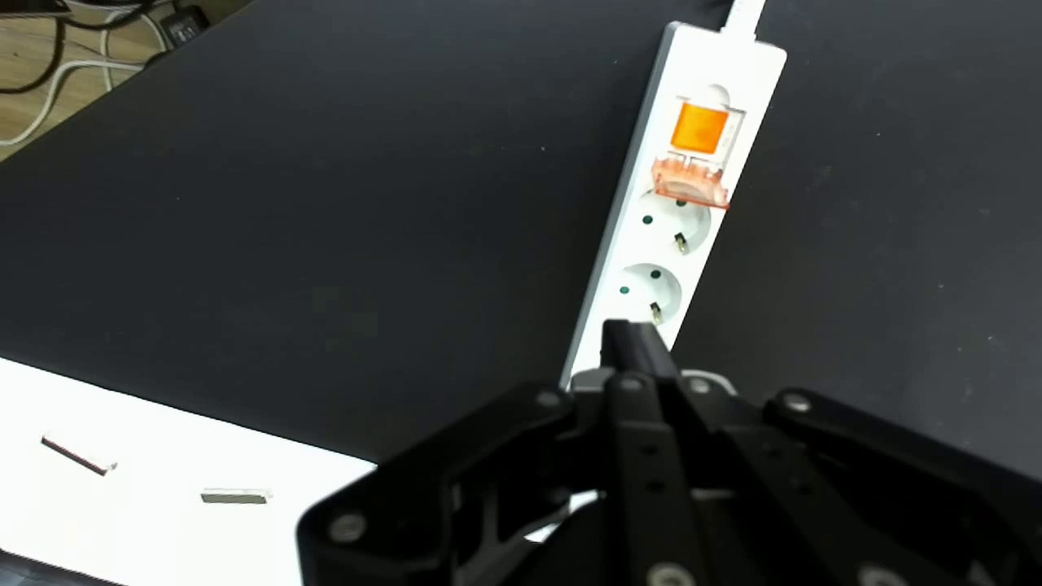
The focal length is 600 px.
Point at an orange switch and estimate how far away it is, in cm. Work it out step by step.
Pixel: (701, 127)
Opposite edges: (695, 152), (704, 106)
Apparent span = √((704 - 695)² + (152 - 106)²) = 47 px
True span ≈ 2.0 cm
Distance from the camera = focal length · true span / apparent span = 600 · 2.0 / 47 = 25.5 cm
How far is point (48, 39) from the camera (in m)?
1.08
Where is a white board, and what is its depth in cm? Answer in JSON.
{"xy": [146, 520], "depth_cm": 47.2}
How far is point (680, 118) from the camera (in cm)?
27.1
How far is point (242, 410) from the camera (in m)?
0.42
